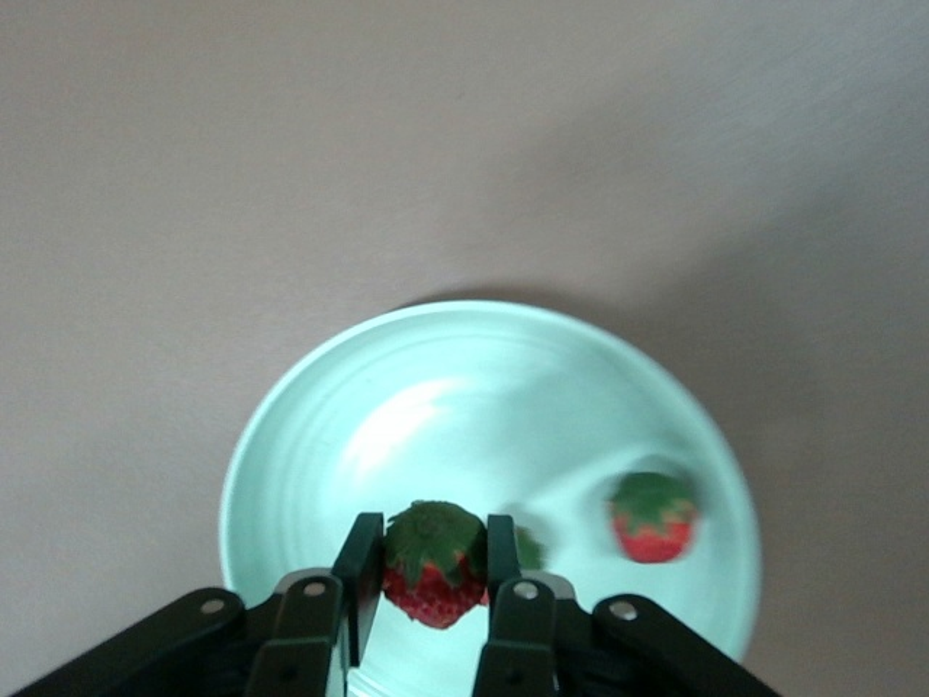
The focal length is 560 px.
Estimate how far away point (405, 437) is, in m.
0.224
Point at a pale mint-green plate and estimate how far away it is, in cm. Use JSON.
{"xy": [434, 386], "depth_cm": 21.7}
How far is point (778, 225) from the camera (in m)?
0.200
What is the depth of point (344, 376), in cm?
21.4
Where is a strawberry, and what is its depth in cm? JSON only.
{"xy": [431, 584], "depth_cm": 14.4}
